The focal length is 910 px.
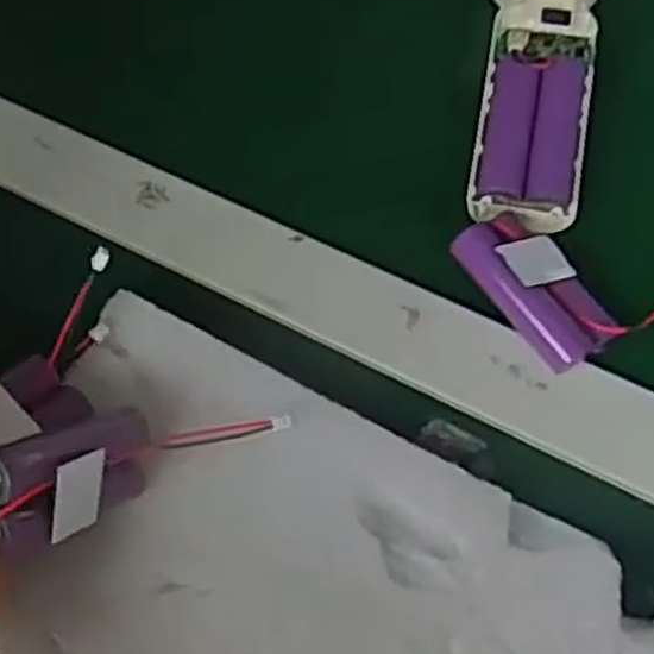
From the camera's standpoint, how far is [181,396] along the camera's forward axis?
34.3 centimetres

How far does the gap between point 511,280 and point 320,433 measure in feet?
0.31

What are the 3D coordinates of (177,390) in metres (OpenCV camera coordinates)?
(-0.057, 0.024, 0.343)

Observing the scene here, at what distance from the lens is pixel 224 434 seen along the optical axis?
337mm

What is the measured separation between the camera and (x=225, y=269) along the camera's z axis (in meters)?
0.38

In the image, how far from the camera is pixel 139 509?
1.069 ft

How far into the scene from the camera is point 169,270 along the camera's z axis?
15.06 inches

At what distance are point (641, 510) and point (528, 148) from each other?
0.15 meters

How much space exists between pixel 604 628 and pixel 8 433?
0.21 meters

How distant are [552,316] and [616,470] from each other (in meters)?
0.06

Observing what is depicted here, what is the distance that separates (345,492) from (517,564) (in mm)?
63

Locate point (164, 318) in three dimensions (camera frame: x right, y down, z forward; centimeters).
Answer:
(-6.4, -0.4, 35.2)

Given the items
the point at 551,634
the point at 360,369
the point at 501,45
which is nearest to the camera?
the point at 551,634

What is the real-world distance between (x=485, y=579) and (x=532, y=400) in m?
0.07

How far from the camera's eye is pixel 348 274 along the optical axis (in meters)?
0.39

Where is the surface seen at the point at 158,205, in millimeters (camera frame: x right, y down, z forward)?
(-75, -54, 396)

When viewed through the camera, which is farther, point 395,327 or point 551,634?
point 395,327

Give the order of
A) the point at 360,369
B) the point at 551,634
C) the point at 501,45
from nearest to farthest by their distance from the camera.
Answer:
the point at 551,634, the point at 360,369, the point at 501,45

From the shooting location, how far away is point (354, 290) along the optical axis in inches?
15.05

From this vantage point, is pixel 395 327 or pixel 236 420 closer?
pixel 236 420

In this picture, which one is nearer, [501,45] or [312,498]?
[312,498]

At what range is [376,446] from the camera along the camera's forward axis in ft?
1.14

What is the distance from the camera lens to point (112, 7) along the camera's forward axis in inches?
20.09
